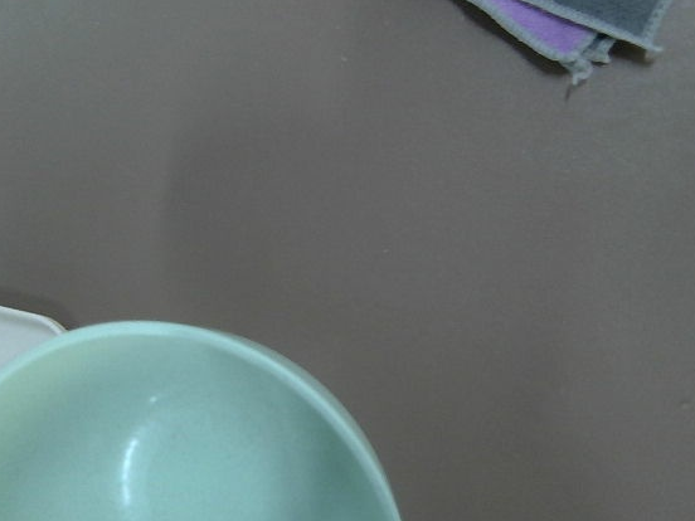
From the viewpoint of this photo, the point at (x=118, y=224) is 354mm away.
From the lens, the point at (x=630, y=78) is about 283mm away.
Measured from the camera, the point at (x=659, y=256) is 276mm away.
Taking depth into account, the point at (x=659, y=256) and the point at (x=71, y=462) are 263mm apart.
The depth at the point at (x=71, y=462) is 194mm.
A string stretched from the point at (x=630, y=78) to the point at (x=103, y=149) would measure 298mm.
